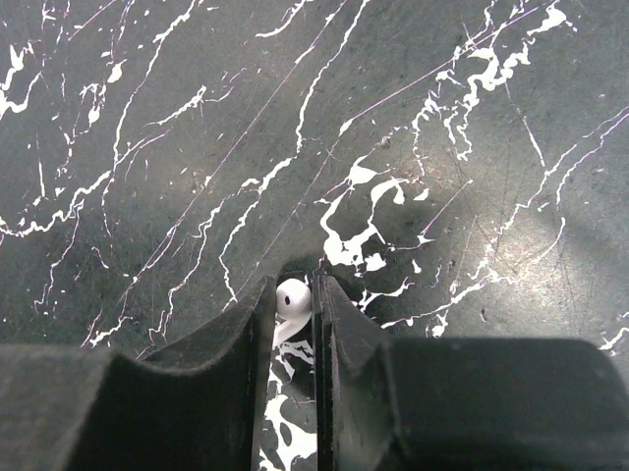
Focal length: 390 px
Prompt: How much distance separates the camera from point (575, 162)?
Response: 12.8 centimetres

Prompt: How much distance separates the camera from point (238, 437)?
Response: 6.7 centimetres

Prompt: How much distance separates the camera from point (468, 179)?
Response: 13.7 centimetres

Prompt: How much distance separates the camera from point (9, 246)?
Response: 20.0 centimetres

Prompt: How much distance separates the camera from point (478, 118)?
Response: 13.6 centimetres

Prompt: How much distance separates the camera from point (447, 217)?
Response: 14.0 centimetres

